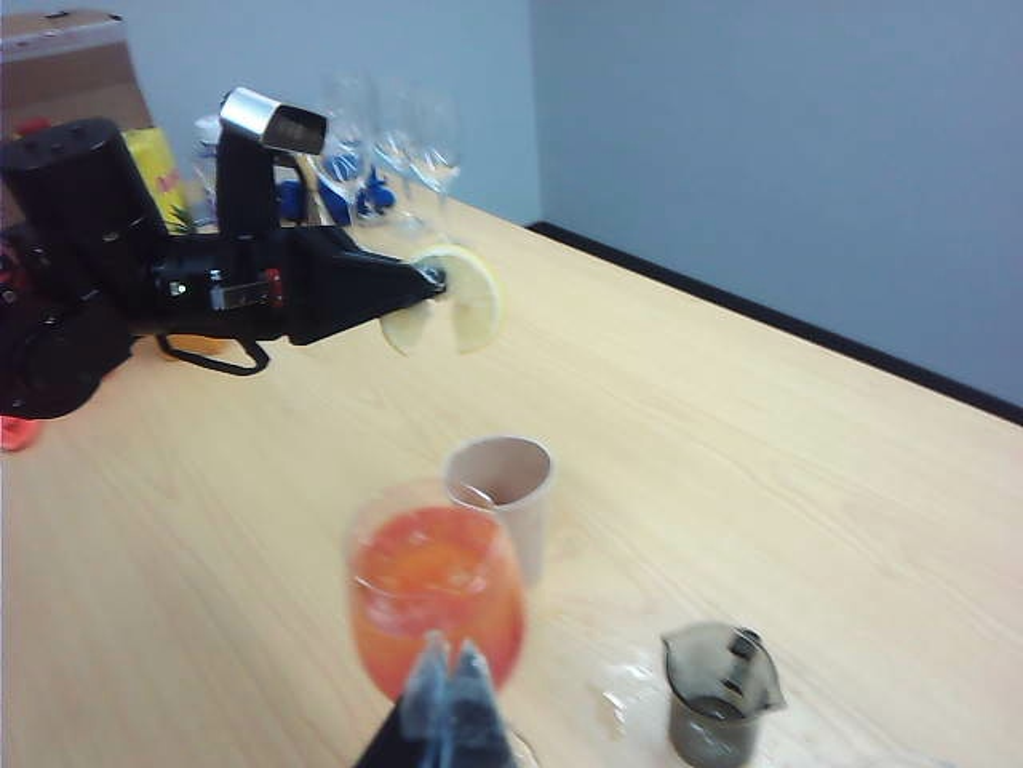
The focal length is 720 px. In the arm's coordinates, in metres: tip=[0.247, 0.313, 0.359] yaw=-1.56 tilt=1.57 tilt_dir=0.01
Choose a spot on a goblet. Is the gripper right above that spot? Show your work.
Goblet: pixel (435, 600)
Where the gripper would land: below the picture
Error right in the picture ~ -0.033 m
Error up in the picture ~ 0.136 m
Picture right, in the arm's axes = (cos(yaw), sin(yaw)) = (cos(-1.56), sin(-1.56)) = (0.011, -1.000)
Picture up, in the arm's axes = (-sin(yaw), cos(yaw)) = (1.000, 0.011)
Move = error right * picture right + error up * picture up = -0.033 * (0.011, -1.000) + 0.136 * (1.000, 0.011) = (0.136, 0.034) m
Target = tip + move = (0.247, 0.313) + (0.136, 0.034) = (0.383, 0.347) m
Length of the move = sqrt(0.136**2 + 0.034**2) = 0.140 m
Lined up (within 0.02 m)? 0.140 >= 0.02, so no
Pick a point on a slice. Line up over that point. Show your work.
Slice: pixel (461, 298)
Where the gripper would land: below the picture
Error right in the picture ~ -0.032 m
Error up in the picture ~ 0.295 m
Picture right, in the arm's axes = (cos(yaw), sin(yaw)) = (cos(-1.56), sin(-1.56)) = (0.011, -1.000)
Picture up, in the arm's axes = (-sin(yaw), cos(yaw)) = (1.000, 0.011)
Move = error right * picture right + error up * picture up = -0.032 * (0.011, -1.000) + 0.295 * (1.000, 0.011) = (0.295, 0.035) m
Target = tip + move = (0.247, 0.313) + (0.295, 0.035) = (0.542, 0.348) m
Length of the move = sqrt(0.295**2 + 0.035**2) = 0.297 m
Lined up before the move (within 0.02 m)? 0.297 >= 0.02, so no
